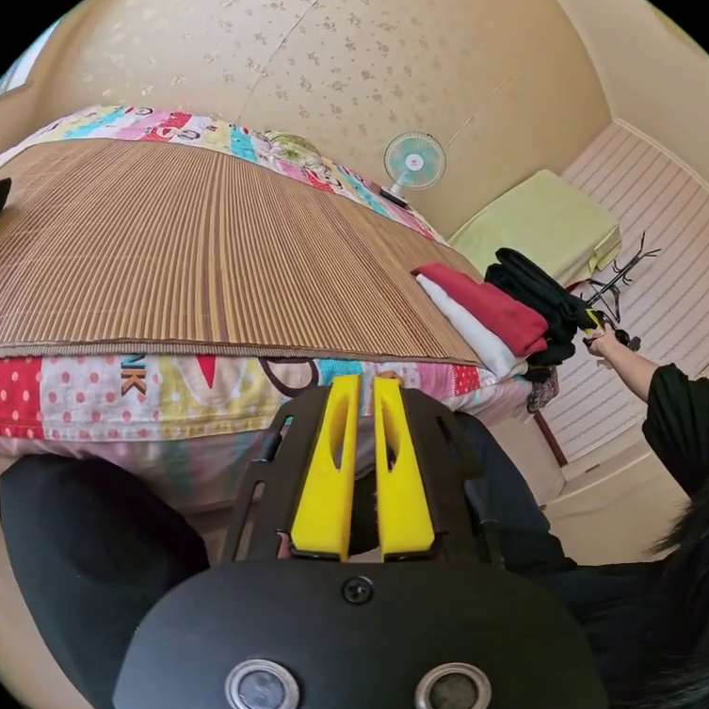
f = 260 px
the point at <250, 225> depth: 442mm
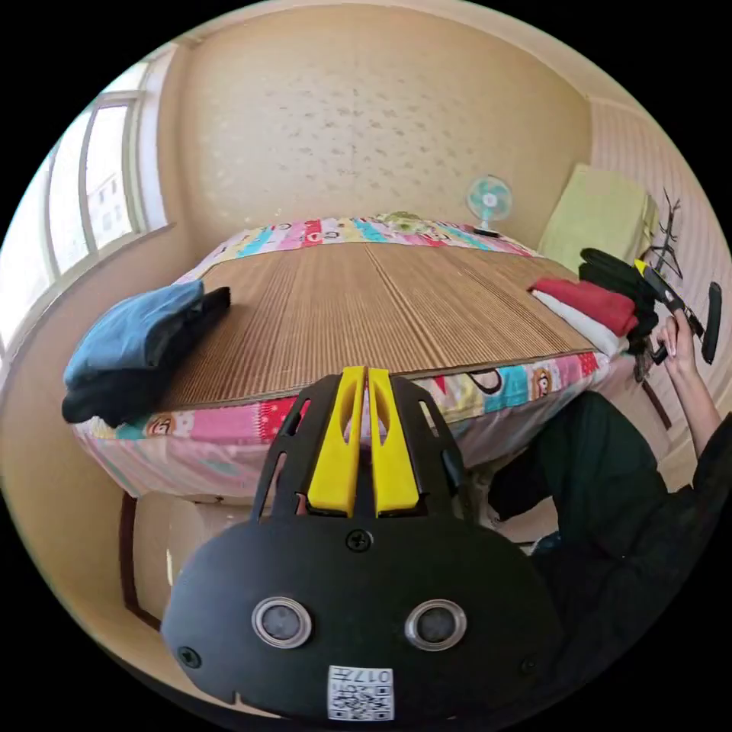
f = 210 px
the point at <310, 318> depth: 444mm
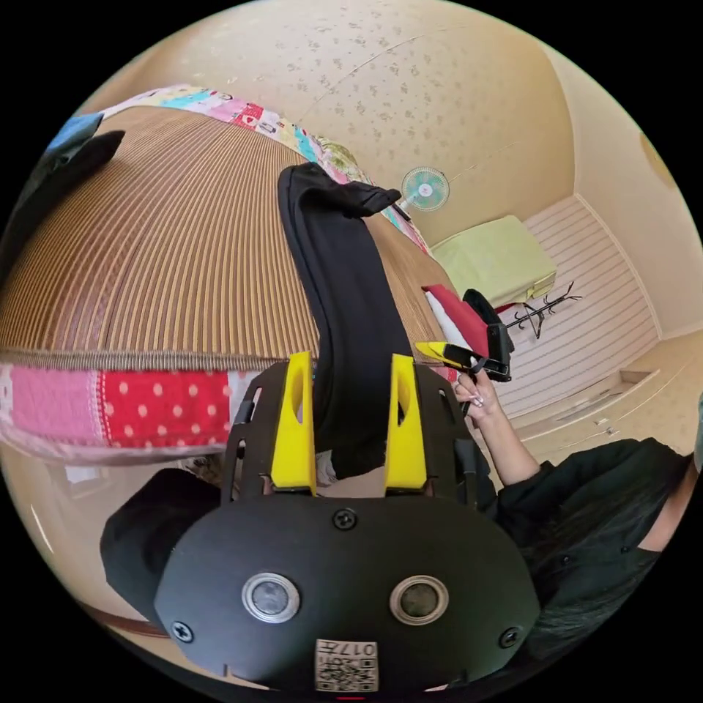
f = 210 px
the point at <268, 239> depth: 248mm
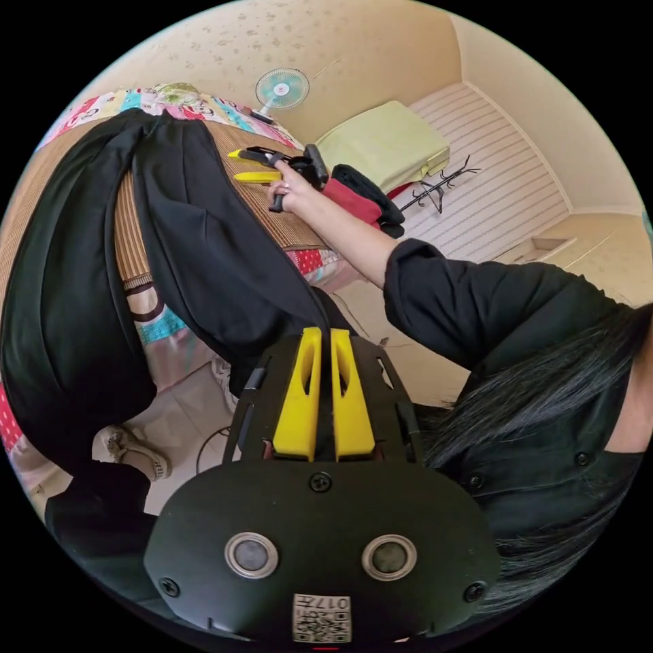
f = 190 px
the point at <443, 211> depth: 1652mm
